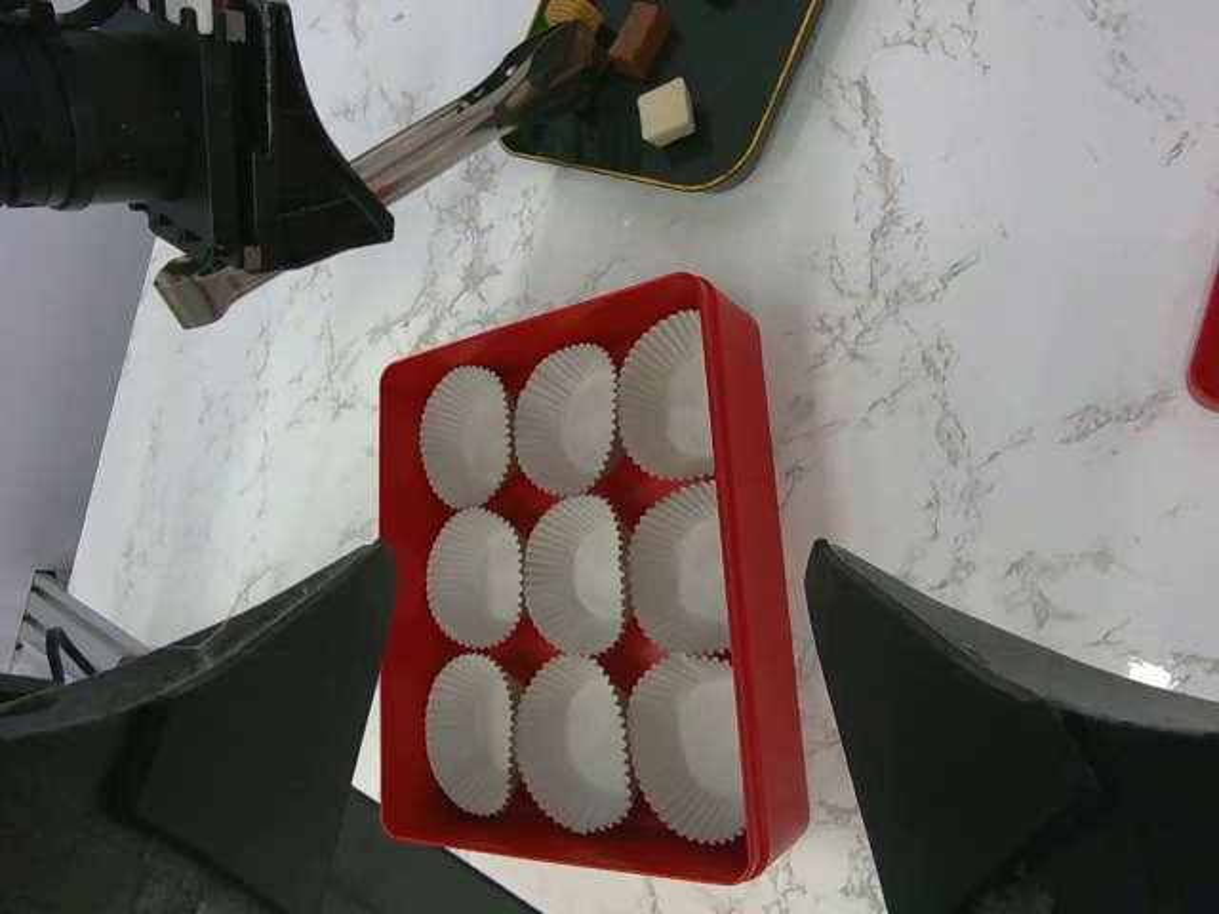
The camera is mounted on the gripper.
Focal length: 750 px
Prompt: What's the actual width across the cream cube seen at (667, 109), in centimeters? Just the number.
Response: 2.8

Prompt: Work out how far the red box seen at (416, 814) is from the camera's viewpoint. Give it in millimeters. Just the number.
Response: 379

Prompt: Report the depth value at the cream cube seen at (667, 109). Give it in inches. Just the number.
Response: 15.3

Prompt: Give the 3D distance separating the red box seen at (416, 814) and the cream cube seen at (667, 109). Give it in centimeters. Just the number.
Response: 38.8

